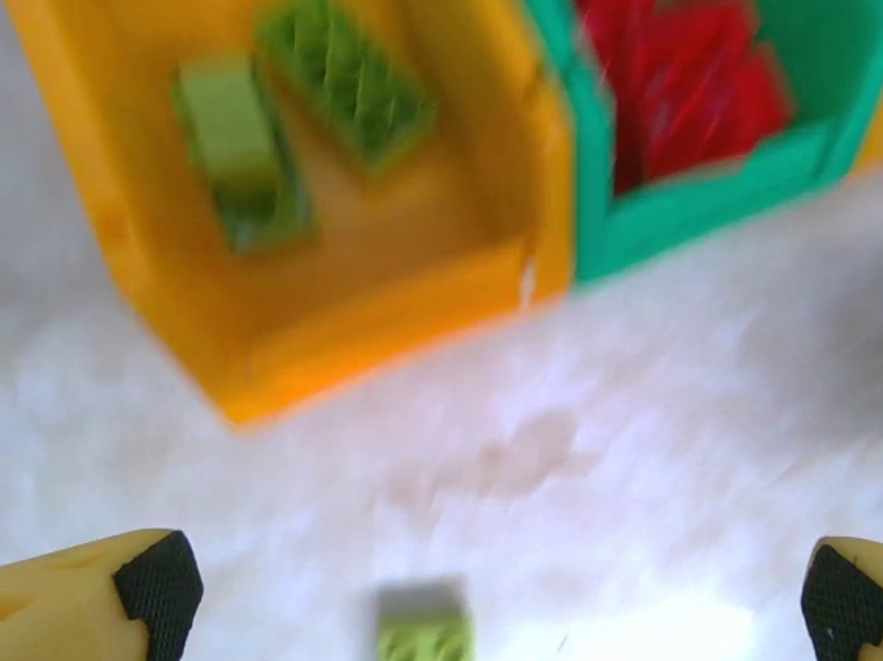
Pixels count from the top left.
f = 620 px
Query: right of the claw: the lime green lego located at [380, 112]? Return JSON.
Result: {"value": false}
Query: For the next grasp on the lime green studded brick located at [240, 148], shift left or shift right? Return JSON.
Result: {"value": "left"}
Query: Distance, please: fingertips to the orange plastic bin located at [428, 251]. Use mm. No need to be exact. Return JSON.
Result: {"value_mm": 158}
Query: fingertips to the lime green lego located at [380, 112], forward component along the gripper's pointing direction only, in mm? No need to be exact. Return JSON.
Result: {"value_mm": 165}
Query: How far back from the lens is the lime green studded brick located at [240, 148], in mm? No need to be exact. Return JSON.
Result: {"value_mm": 183}
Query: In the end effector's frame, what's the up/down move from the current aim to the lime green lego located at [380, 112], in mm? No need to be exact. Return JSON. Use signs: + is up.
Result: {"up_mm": 48}
